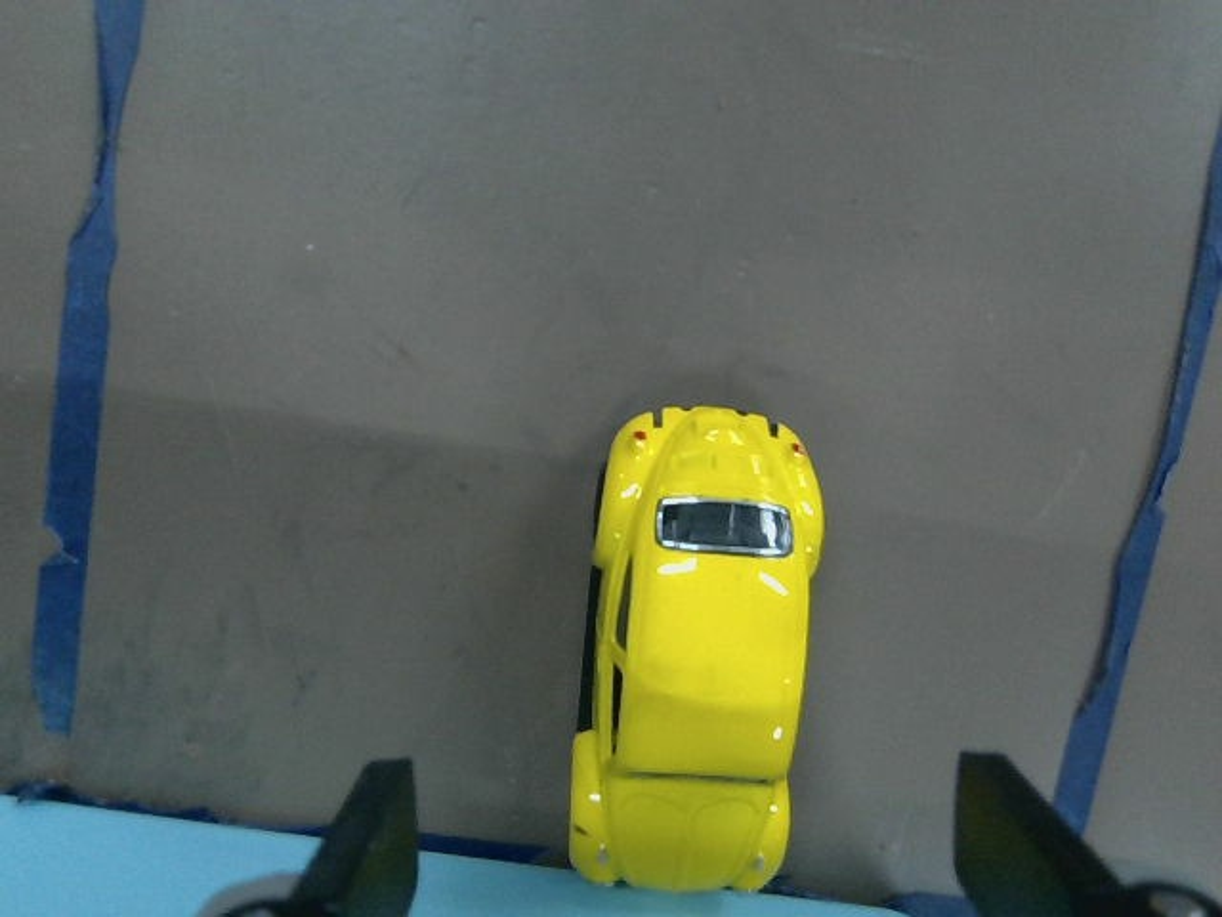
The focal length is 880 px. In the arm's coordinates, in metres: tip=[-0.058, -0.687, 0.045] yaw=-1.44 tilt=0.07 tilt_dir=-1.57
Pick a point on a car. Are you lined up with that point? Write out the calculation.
Car: pixel (711, 501)
Where the gripper would land: (674, 758)
Offset right in the picture ≈ 0.008 m
Offset up in the picture ≈ 0.048 m
Picture right, in the arm's axes = (cos(yaw), sin(yaw)) = (cos(-1.44), sin(-1.44)) = (0.130, -0.991)
Picture up, in the arm's axes = (-sin(yaw), cos(yaw)) = (0.991, 0.130)
Move = offset right * picture right + offset up * picture up = 0.008 * (0.130, -0.991) + 0.048 * (0.991, 0.130) = (0.049, -0.002) m
Goal = tip + move = (-0.058, -0.687) + (0.049, -0.002) = (-0.009, -0.689) m
Length of the move = sqrt(0.049^2 + (-0.002)^2) = 0.049 m
Lined up (within 0.02 m)? 0.049 >= 0.02, so no
